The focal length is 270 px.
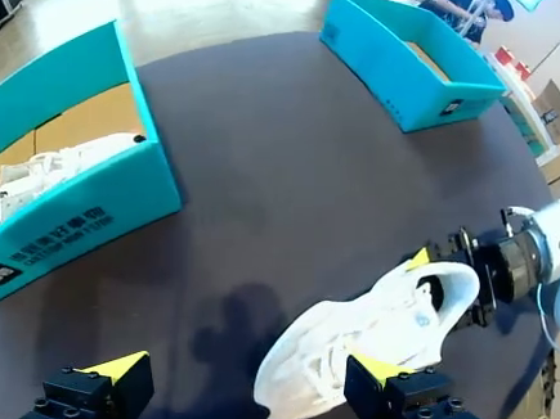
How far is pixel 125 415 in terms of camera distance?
2.49 inches

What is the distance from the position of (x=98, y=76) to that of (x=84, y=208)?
0.955 feet

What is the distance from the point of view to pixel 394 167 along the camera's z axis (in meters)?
0.424

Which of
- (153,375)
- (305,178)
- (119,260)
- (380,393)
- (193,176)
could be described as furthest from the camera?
(305,178)

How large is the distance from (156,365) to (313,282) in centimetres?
21.9

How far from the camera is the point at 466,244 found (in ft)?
0.953

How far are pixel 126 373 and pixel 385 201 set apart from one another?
0.394 metres

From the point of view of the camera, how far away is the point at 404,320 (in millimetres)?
233

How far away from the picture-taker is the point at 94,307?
265 millimetres

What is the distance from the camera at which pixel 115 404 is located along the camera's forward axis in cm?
5.9

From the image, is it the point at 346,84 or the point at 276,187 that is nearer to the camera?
the point at 276,187

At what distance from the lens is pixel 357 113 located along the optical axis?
0.456 metres

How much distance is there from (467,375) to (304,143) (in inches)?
18.53

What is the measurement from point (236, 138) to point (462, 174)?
0.442m

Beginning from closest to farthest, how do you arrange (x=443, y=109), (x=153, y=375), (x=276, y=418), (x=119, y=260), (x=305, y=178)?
(x=276, y=418) → (x=153, y=375) → (x=119, y=260) → (x=305, y=178) → (x=443, y=109)

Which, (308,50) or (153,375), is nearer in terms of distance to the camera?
(153,375)

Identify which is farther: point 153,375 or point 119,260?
point 119,260

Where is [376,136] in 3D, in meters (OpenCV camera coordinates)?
(0.168, -0.130, 0.443)

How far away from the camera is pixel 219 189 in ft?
1.159

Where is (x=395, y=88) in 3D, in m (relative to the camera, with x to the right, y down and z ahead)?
(0.213, -0.227, 0.431)

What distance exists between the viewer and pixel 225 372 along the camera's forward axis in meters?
0.268

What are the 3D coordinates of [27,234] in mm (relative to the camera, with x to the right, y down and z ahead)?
(-249, 12, 184)

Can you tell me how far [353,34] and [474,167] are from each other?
1.210ft
